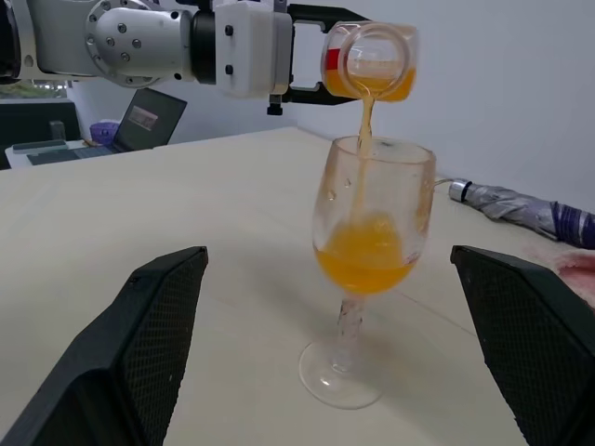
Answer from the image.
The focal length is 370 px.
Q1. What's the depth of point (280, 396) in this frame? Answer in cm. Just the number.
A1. 24.9

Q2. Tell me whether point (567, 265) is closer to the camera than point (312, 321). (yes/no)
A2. No.

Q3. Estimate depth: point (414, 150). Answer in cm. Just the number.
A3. 19.9

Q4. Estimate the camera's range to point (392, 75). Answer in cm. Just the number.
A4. 18.7

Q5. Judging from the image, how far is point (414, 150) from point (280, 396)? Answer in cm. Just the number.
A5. 18.1

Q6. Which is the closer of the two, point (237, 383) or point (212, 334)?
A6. point (237, 383)

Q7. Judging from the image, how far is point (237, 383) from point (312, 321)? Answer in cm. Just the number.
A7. 8.8

